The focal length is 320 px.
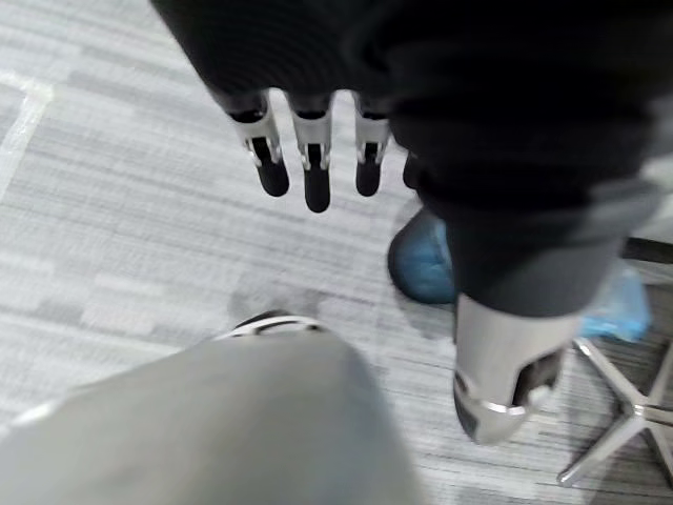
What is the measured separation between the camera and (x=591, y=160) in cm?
4.4

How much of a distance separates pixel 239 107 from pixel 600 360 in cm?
83.2

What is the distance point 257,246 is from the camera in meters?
0.577

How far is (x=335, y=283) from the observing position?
23.56 inches

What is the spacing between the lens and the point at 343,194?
63.8cm

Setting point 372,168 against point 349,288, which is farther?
point 349,288

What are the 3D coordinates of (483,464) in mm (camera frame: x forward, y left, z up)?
(600, -258, -382)

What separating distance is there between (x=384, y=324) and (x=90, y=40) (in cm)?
76.3

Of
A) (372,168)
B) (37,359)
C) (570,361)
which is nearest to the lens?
(372,168)

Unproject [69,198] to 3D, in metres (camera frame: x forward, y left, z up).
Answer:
(0.524, 0.454, 0.103)

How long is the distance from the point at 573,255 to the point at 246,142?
0.125 meters

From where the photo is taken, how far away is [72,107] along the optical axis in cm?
55.5

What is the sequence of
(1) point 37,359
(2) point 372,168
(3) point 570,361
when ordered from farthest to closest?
(3) point 570,361
(1) point 37,359
(2) point 372,168

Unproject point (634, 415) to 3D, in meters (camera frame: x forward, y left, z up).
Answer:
(0.630, -0.573, -0.306)

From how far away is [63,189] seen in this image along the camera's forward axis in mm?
525

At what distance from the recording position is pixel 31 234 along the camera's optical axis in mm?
500

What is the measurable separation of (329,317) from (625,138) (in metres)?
0.558

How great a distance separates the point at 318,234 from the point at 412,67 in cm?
56.5

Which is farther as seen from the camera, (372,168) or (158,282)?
(158,282)

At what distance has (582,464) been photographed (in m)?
0.623

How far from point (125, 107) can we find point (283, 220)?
345 mm

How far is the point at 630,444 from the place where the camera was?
0.679m
